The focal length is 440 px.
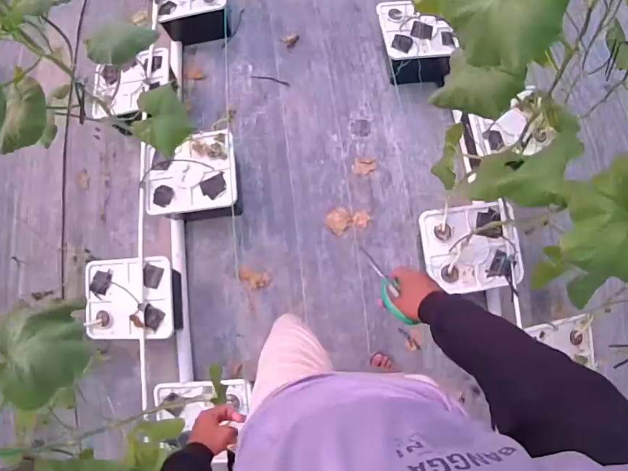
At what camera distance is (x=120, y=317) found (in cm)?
128.7

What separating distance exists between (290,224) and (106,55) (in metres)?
0.90

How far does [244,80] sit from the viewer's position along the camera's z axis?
1686 mm

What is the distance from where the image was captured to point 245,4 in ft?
5.75

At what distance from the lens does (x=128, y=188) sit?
160.1 cm

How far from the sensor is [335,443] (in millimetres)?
341

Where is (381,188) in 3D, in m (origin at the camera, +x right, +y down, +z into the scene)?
(0.241, -0.166, 1.555)

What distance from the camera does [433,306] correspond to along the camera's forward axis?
0.59m

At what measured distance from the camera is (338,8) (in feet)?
5.68

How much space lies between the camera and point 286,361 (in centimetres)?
77.5

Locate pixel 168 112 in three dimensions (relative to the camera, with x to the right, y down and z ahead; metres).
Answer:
(-0.341, -0.289, 0.973)

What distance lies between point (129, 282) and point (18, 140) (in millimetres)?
671

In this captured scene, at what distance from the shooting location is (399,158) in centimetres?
158.0

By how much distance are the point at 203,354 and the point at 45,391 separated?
1.11m

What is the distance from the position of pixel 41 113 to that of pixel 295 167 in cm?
100.0

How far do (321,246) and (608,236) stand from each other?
1111 mm

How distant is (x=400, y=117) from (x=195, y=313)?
1.04 meters

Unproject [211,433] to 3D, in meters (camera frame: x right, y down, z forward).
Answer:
(-0.160, 0.328, 0.659)
